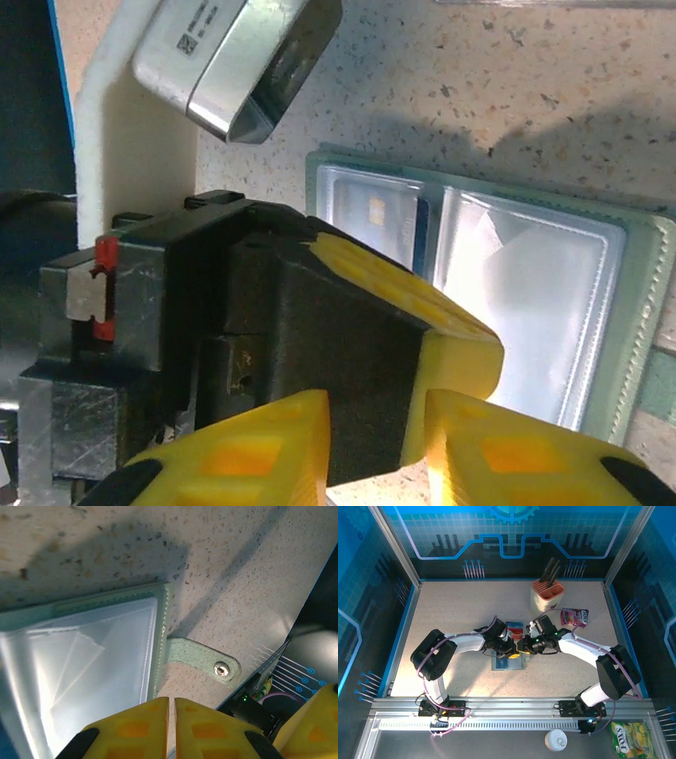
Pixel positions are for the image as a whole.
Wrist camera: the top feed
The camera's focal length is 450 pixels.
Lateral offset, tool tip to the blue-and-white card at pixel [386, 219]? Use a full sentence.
Seen from the wrist camera, the blue-and-white card at pixel [386, 219] is offset from the fingertips by 5 mm right.

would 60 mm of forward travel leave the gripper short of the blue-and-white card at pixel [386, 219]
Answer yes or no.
Yes.

